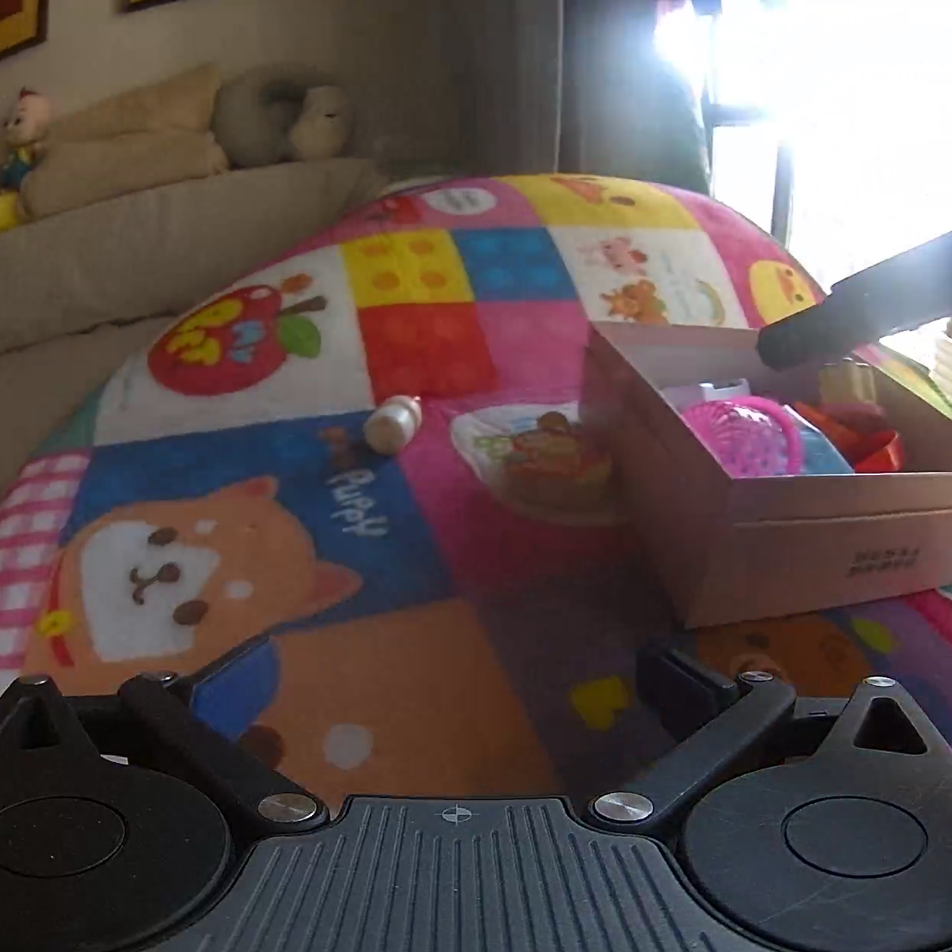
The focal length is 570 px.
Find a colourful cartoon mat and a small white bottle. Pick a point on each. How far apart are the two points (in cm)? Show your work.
Colourful cartoon mat: at (422, 321), depth ≈ 42.9 cm
Small white bottle: at (393, 422), depth ≈ 32.4 cm
Offset in the image plane ≈ 9.6 cm
Depth offset = 42.9 - 32.4 = 10.5 cm
Distance = sqrt(offset in the image plane^2 + depth offset^2) = sqrt(9.6^2 + 10.5^2) = 14.2 cm
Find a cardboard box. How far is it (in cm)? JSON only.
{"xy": [842, 527], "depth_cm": 18.6}
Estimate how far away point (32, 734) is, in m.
0.07
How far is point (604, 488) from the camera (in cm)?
30.1
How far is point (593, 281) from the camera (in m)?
0.49
